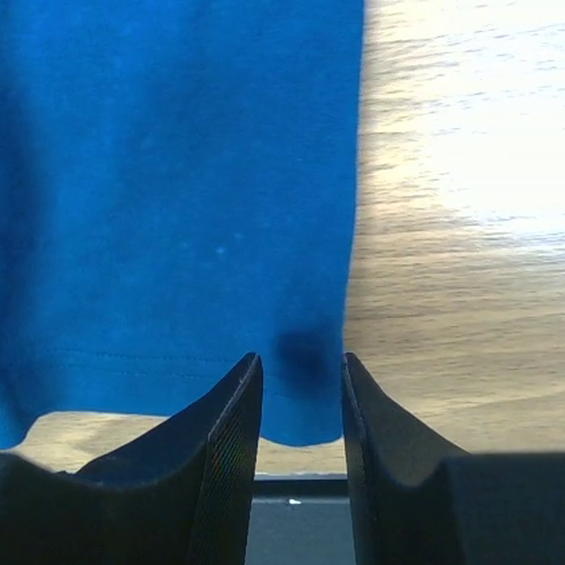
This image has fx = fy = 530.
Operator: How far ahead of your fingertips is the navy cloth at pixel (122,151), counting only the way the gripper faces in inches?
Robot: 1.6
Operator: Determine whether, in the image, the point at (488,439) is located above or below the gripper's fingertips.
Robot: below
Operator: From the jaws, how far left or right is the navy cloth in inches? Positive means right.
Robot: -1.9
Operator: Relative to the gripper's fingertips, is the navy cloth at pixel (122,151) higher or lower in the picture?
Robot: higher
